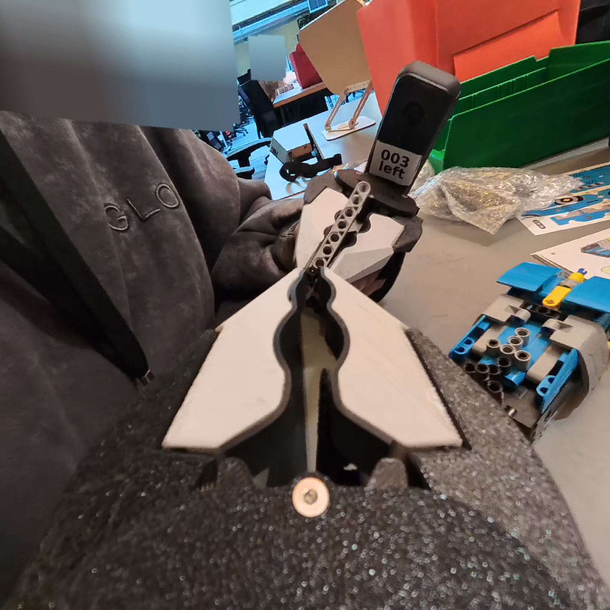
Operator: Compute the depth of the green bin at x=534, y=107 in camera coordinates.
[A] 0.709 meters
[B] 0.386 meters
[C] 0.210 meters
Robot: B
Operator: From where this photo was taken, how far away is the plastic bag at x=490, y=193?
[A] 0.694 meters
[B] 0.325 meters
Robot: B
Operator: Give the depth of pixel x=24, y=139 relative to the camera.
[A] 1.221 meters
[B] 0.342 meters
[C] 0.646 meters
[D] 0.181 meters
Robot: D
Operator: what is distance between the green bin at x=534, y=107 and the plastic bag at x=490, y=193
[A] 0.128 meters
[B] 0.091 meters
[C] 0.179 meters
[D] 0.251 meters
Robot: C
Operator: Which is nearer in depth, pixel x=68, y=476 or pixel x=285, y=213?
[A] pixel x=68, y=476
[B] pixel x=285, y=213
Robot: A
